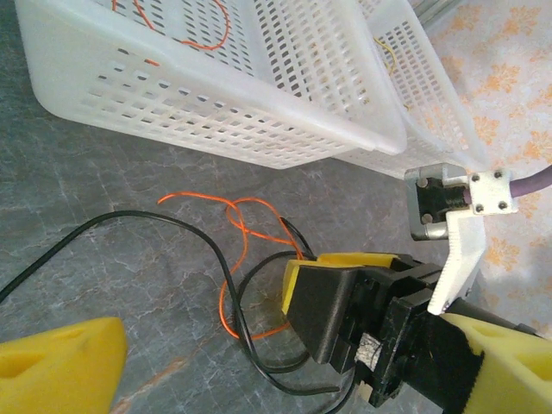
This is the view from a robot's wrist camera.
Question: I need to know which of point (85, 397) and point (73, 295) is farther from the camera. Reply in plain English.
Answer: I'd go with point (73, 295).

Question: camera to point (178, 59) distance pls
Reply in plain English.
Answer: Estimated at 123 mm.

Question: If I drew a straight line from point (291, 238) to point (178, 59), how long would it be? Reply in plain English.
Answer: I'd say 189 mm.

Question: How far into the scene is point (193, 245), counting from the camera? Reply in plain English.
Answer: Roughly 221 mm.

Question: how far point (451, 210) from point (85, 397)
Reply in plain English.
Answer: Close to 163 mm.

